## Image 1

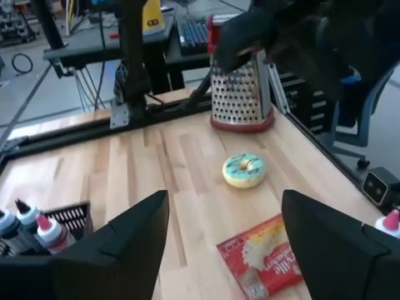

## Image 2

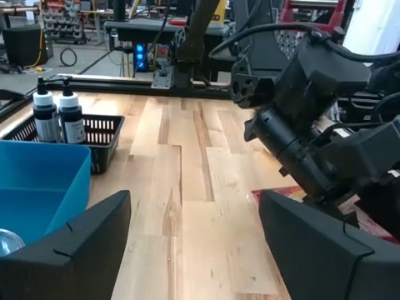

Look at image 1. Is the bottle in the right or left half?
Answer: left
